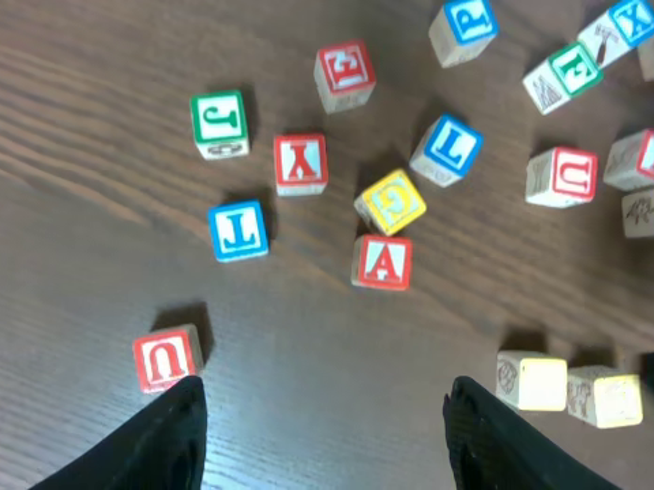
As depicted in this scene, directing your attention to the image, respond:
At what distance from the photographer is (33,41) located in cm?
27.8

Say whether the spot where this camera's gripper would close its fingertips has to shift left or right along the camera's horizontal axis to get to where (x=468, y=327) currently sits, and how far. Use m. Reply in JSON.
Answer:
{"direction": "right", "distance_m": 0.096}

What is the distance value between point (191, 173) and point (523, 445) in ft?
0.85

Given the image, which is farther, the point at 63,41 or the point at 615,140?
the point at 615,140

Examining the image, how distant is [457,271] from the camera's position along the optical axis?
29.8 centimetres

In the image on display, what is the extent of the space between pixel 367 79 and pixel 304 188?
77 mm

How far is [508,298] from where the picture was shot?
0.985 ft

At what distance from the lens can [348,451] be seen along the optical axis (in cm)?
28.1

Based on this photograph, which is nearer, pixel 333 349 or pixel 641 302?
pixel 333 349

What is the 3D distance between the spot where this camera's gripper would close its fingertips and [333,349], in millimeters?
192

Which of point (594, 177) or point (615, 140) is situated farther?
point (615, 140)

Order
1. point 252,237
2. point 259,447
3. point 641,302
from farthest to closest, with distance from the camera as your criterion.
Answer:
point 641,302, point 259,447, point 252,237

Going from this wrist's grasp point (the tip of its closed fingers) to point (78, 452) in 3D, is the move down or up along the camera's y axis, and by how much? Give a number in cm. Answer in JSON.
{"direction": "down", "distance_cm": 9.1}

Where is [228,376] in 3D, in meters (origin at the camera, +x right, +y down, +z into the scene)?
(-0.062, 0.082, 0.276)

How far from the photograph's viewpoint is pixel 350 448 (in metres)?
0.28

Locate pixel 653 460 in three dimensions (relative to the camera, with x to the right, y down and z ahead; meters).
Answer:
(0.224, 0.149, 0.303)

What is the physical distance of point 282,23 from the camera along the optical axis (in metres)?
0.30

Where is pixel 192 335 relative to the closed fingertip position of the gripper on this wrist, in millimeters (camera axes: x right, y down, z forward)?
(-78, 20, 166)

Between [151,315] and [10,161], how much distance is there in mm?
130

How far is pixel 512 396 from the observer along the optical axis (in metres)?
0.27

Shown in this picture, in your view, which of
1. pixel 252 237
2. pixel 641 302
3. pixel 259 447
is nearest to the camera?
pixel 252 237

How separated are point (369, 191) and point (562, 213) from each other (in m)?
0.15

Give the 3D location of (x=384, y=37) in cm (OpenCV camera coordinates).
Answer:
(4.0, -14.3, 30.4)

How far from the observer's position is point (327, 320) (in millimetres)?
285

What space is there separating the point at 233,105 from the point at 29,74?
5.42 inches

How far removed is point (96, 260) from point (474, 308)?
0.25 meters

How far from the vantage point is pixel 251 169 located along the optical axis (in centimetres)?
28.7
